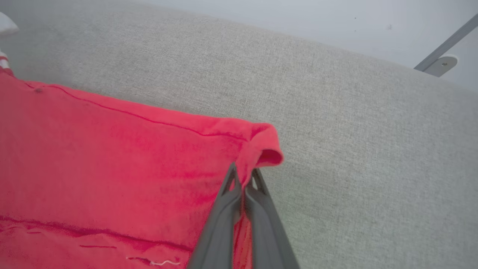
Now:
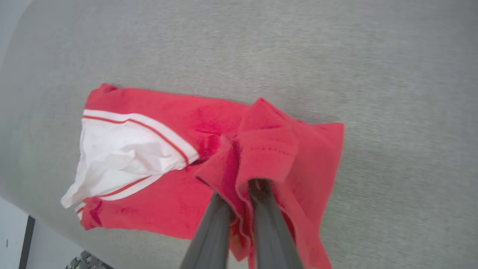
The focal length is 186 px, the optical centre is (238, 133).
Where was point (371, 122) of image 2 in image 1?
[346, 256]
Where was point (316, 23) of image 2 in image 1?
[302, 139]
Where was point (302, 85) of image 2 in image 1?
[285, 204]
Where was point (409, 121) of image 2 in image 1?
[377, 258]
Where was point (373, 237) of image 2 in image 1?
out of view
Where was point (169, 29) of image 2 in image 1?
[145, 98]
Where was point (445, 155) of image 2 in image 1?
out of view
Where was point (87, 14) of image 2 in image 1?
[41, 41]
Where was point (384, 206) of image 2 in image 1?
out of view
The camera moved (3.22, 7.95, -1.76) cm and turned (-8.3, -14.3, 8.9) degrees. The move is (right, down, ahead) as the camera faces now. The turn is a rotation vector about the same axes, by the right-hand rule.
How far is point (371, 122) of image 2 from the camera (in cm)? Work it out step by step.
In image 1: (346, 256)
Lens distortion: small
Corrected for the turn = (346, 256) rotated by (8.3, 14.3, -8.9) degrees = (426, 218)
Parallax in y = 218 - 122 = 96 px
Pixels from centre = 218 - 133 = 85 px
Depth = (focal length * move down - pixels from centre * move ahead) / parallax = (186 * 7.95 - 85 * (-1.76)) / 96 = (1478.7 - (-149.6)) / 96 = 1628.3 / 96 = 17.0 cm
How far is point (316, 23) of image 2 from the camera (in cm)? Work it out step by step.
In image 1: (302, 139)
Lens distortion: small
Corrected for the turn = (302, 139) rotated by (8.3, 14.3, -8.9) degrees = (359, 96)
Parallax in y = 96 - 23 = 73 px
Pixels from centre = 96 - 133 = -37 px
Depth = (focal length * move down - pixels from centre * move ahead) / parallax = (186 * 7.95 - (-37) * (-1.76)) / 73 = (1478.7 - 65.12) / 73 = 1413.58 / 73 = 19.4 cm
